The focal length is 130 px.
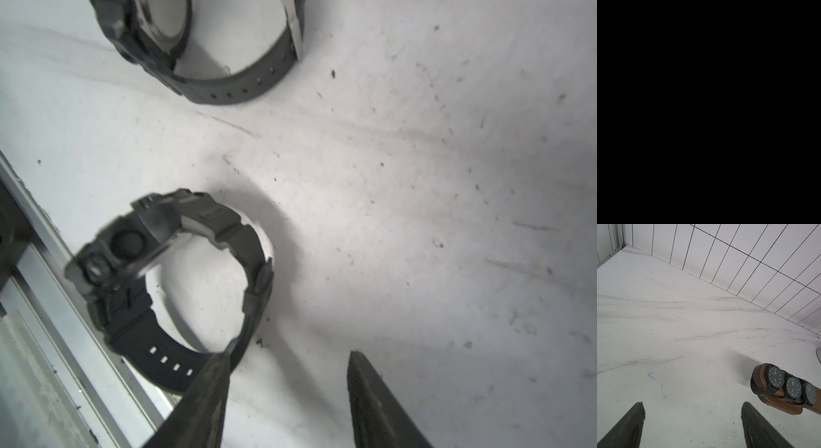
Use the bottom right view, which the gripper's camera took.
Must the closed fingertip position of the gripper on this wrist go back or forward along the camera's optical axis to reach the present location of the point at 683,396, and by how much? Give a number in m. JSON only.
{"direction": "forward", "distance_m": 0.168}

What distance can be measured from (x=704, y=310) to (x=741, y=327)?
0.467ft

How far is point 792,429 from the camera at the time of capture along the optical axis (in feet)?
1.12

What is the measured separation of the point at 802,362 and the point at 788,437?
0.27m

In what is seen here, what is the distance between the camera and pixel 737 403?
0.31 metres

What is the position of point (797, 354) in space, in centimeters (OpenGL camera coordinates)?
(31.5, -6.5, -51.7)

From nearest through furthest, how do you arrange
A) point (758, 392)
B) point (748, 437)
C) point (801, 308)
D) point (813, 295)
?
point (748, 437)
point (758, 392)
point (813, 295)
point (801, 308)

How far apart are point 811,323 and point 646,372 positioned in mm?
741

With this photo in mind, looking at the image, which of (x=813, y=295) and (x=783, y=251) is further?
(x=813, y=295)

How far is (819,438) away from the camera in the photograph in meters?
0.36

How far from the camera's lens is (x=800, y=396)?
0.945 ft

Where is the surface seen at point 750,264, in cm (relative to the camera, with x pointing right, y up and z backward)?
(14.3, 24.0, -48.0)

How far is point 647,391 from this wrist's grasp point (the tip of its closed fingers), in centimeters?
18.5

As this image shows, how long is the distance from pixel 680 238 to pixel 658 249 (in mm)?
87

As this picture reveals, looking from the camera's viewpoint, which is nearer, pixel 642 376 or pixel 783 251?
pixel 642 376

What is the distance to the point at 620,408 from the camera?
0.662 feet

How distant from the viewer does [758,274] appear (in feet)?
1.66

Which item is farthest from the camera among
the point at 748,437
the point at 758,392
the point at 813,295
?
the point at 813,295

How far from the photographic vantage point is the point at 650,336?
294 millimetres

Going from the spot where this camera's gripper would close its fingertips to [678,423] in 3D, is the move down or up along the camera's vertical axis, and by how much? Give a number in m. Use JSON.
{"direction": "down", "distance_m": 0.106}

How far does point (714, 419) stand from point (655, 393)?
0.13 metres

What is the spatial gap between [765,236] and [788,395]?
1.385ft

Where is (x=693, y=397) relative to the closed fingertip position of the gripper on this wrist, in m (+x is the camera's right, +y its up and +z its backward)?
(-0.020, -0.074, -0.176)

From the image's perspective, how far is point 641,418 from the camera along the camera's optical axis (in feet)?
0.28

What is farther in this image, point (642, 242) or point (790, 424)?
point (642, 242)

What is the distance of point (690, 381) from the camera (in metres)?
0.28

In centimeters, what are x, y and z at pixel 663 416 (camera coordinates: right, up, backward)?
(-8.7, -14.3, -22.7)
